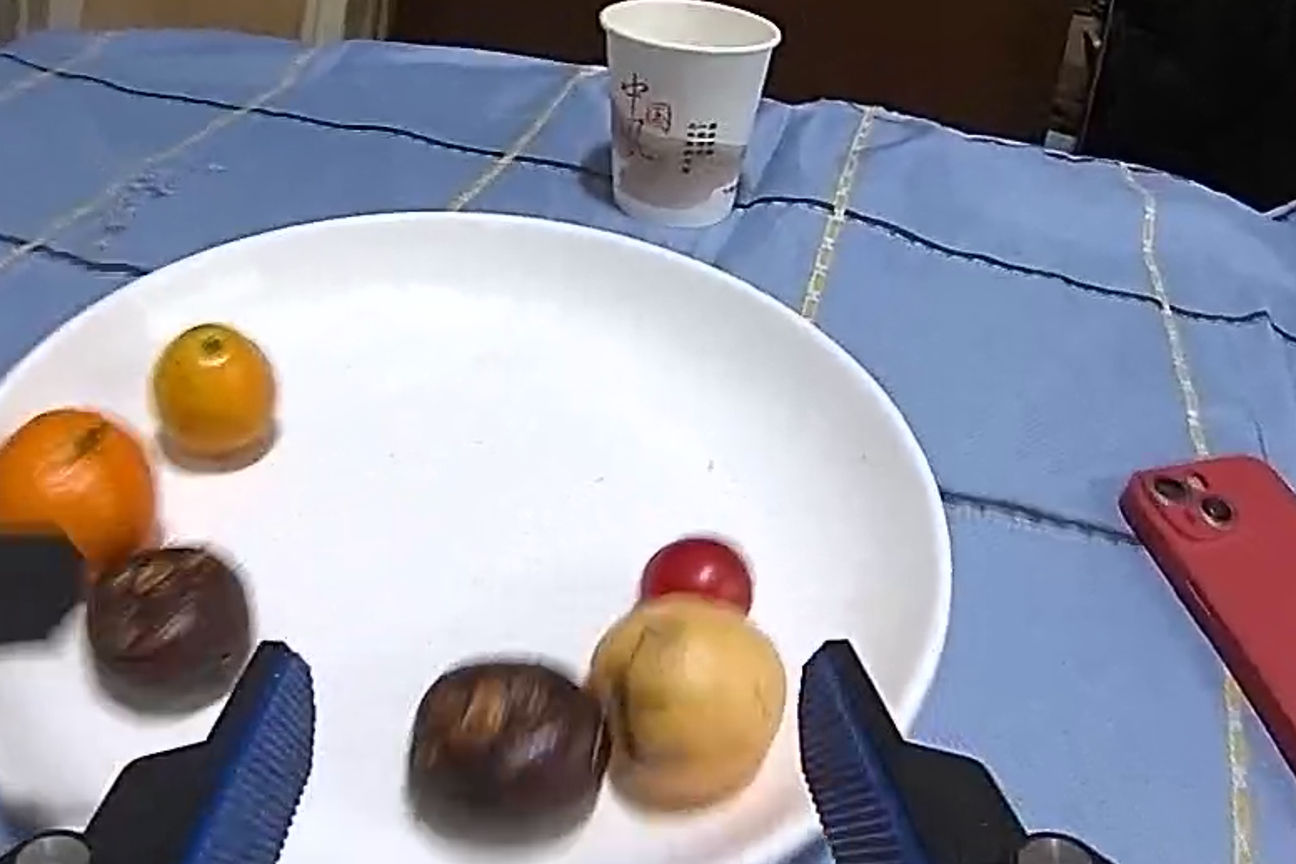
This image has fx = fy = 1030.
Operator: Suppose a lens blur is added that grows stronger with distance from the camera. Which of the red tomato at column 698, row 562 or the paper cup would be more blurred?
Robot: The paper cup
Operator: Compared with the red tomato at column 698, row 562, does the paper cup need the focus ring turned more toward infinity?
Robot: Yes
